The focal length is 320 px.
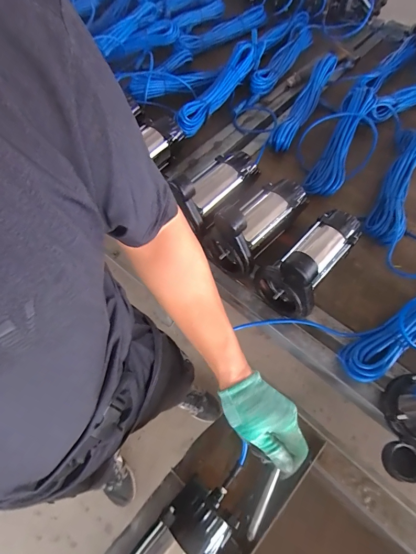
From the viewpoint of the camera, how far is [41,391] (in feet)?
0.917

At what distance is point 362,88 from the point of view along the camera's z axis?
2.726 ft

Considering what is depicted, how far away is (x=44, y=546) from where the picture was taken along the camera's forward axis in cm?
109.3

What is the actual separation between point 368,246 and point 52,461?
0.686 meters

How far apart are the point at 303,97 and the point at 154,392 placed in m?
0.886

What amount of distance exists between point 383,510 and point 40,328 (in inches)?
22.18

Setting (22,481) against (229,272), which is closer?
(22,481)

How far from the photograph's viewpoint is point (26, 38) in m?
0.178

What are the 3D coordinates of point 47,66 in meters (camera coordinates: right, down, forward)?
(-0.097, -0.127, 0.191)

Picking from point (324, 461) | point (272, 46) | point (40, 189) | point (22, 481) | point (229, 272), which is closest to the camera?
point (40, 189)

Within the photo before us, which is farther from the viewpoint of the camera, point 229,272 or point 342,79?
point 342,79

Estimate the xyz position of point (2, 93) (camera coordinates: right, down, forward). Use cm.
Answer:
(-11.8, -10.6, 18.3)

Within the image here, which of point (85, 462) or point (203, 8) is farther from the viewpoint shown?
point (203, 8)

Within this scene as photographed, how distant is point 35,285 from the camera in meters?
0.221

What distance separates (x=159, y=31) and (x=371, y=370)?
3.807 feet

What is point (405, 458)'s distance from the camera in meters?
0.480

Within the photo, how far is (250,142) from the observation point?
0.856m

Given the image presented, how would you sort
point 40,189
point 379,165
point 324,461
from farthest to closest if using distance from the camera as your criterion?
1. point 379,165
2. point 324,461
3. point 40,189

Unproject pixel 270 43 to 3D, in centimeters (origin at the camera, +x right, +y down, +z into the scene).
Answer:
(20.2, -75.5, 102.3)

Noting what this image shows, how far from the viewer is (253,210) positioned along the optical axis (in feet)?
2.151

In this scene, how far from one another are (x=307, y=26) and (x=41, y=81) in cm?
110.5

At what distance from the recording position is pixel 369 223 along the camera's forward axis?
69.3cm

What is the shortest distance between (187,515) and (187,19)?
1460 millimetres
